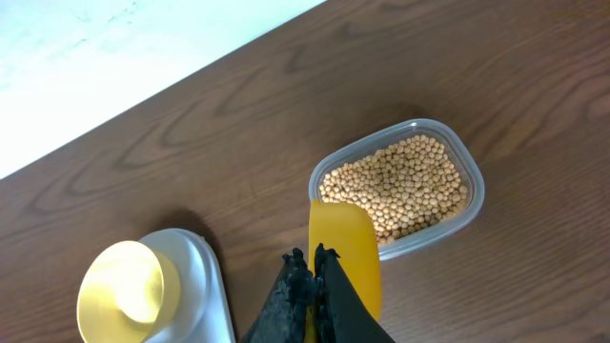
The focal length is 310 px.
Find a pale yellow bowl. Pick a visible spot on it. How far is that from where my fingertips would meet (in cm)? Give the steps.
Where the fingertips would meet: at (301, 283), depth ≈ 9.5 cm
Pale yellow bowl: at (130, 287), depth ≈ 37.7 cm
Forward = object depth - fingertip depth = 37.7 - 9.5 = 28.2 cm
Right of the fingertips ≈ -21.1 cm
Down from the fingertips ≈ 11.0 cm
Total distance = sqrt(forward^2 + right^2 + down^2) = sqrt(28.2^2 + (-21.1)^2 + 11.0^2) = 36.9 cm
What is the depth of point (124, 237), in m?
0.467
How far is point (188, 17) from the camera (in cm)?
45.4
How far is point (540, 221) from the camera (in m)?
0.318
